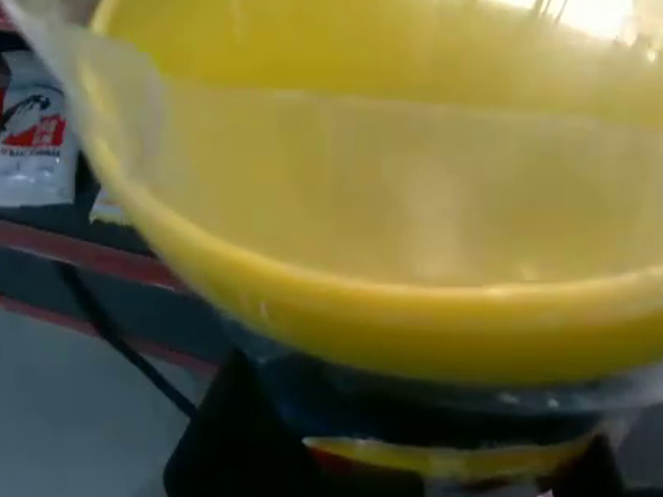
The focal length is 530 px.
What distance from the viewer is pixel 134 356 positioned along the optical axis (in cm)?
110.6

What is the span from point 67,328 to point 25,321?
0.358 ft

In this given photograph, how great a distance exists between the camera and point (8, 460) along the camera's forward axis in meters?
1.133

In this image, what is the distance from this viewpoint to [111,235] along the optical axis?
664 mm

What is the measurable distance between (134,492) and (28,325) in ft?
1.463

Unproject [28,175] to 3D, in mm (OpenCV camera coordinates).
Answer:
(-376, -92, 709)

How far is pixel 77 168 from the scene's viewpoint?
2.357 feet

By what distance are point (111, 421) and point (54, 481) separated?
0.147 meters

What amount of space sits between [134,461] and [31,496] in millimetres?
213

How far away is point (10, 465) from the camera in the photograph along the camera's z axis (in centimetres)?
112.9

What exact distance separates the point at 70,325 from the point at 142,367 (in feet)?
0.542

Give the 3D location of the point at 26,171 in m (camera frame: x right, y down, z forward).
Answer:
(-0.379, -0.096, 0.711)

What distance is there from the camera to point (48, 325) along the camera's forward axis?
121.8cm

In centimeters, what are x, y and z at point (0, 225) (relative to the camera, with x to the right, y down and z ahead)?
(-41.8, -2.9, 72.7)

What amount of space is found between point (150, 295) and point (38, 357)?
319 millimetres

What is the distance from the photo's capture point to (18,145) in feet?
2.363

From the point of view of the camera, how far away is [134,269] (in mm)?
664

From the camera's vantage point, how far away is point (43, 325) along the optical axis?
4.005 feet
